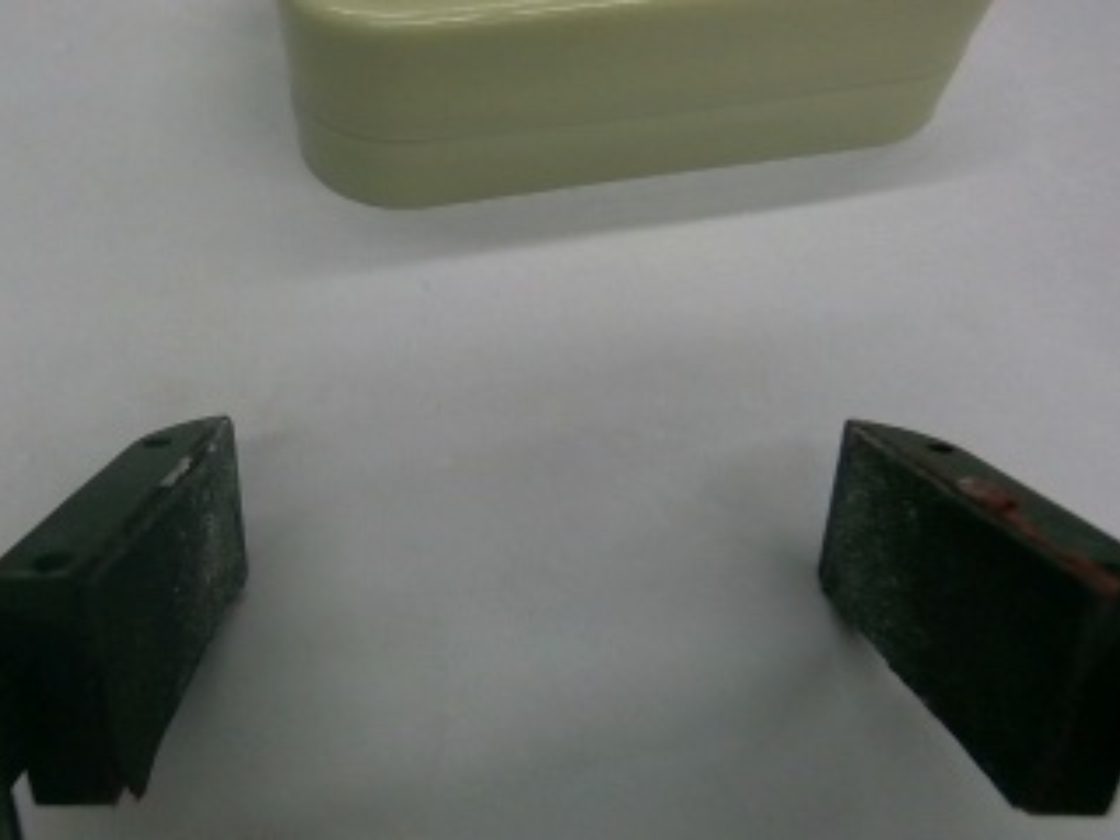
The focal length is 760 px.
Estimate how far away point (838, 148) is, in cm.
13.9
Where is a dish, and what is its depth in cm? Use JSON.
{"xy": [624, 106], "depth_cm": 12.3}
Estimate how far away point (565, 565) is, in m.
0.102
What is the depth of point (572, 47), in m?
0.112
